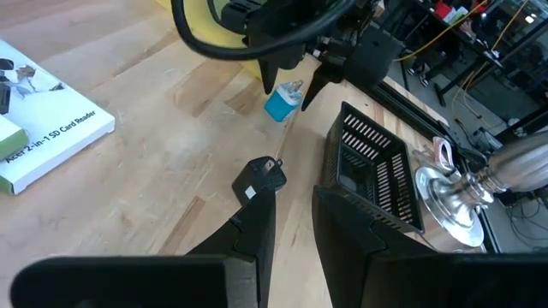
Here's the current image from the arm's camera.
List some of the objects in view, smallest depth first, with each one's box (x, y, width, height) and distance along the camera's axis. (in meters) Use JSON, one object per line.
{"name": "silver metal lamp", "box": [415, 132, 133, 115], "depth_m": 0.314}
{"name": "black plastic basket", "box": [321, 102, 103, 131], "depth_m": 0.405}

